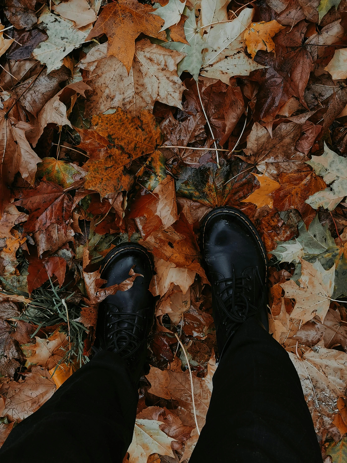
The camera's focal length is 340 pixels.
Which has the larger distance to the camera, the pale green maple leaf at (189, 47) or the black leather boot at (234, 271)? black leather boot
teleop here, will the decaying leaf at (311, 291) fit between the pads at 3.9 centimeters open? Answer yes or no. No.
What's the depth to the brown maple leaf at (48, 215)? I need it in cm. 53.9
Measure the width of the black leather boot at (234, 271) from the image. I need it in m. 0.098
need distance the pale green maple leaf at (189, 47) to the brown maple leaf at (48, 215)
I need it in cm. 33.0
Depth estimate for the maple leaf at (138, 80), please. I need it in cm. 50.1
